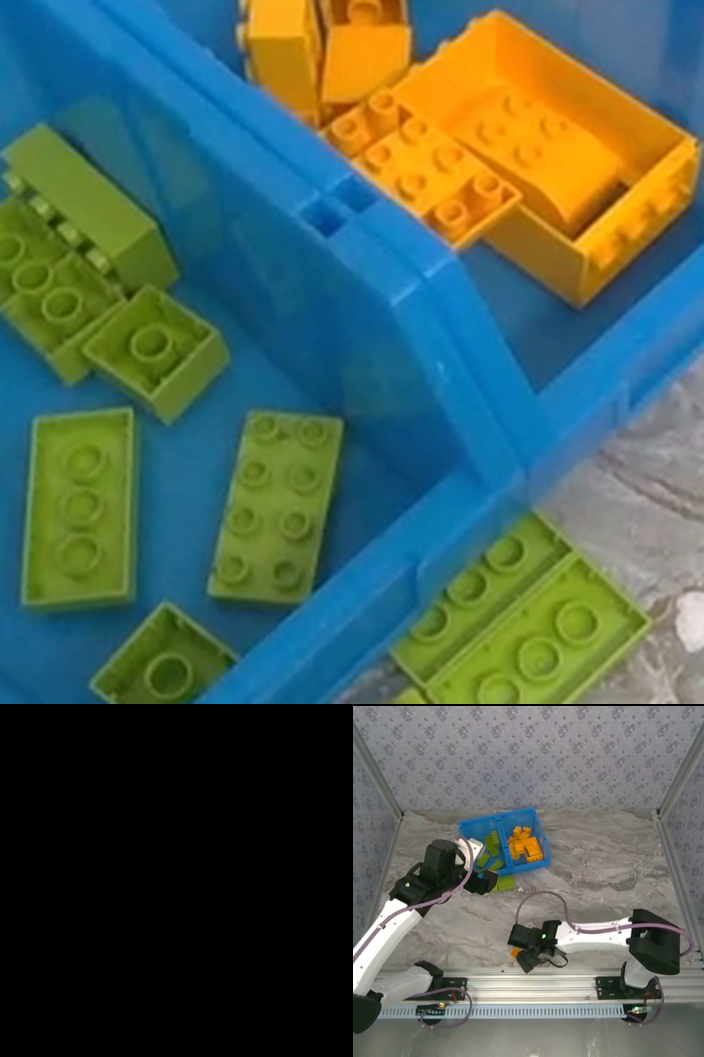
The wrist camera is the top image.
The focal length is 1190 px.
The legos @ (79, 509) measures 0.036 m across.
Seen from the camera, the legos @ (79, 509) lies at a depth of 0.371 m.
